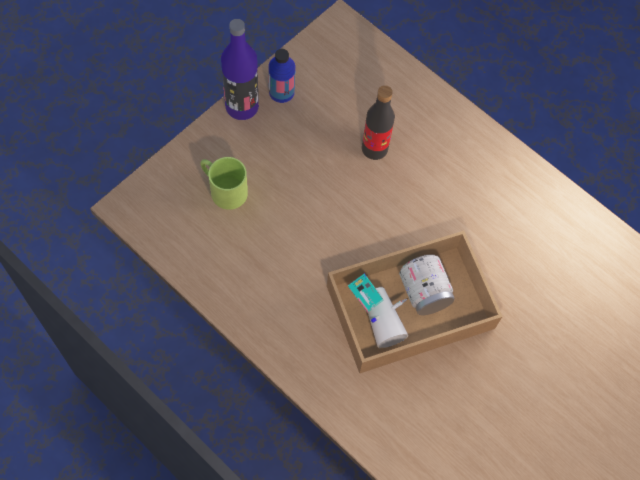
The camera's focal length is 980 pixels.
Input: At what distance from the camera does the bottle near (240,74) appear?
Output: 2.04 m
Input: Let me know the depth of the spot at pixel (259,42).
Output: 3.20 m
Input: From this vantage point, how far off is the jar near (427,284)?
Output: 1.96 m
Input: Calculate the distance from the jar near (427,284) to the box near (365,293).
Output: 0.13 m
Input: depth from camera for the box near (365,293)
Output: 1.95 m
